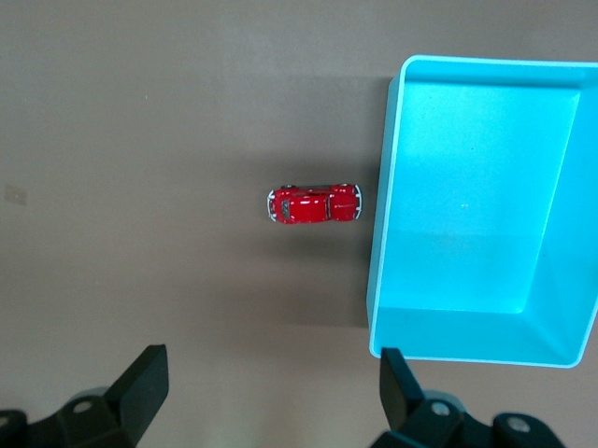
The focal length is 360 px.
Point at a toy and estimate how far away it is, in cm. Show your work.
Location: (313, 205)
Edge pixels: (267, 206), (361, 202)
Apparent size = sqrt((361 - 267)^2 + (206 - 202)^2) = 94 px
Real size: about 11.8 cm
Depth = focal length * real size / apparent size = 360 * 11.8 / 94 = 45.2 cm
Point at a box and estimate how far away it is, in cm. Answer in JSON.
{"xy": [466, 234], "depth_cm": 47.3}
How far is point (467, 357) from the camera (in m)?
0.413
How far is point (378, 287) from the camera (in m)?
0.390
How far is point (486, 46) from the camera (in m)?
0.406
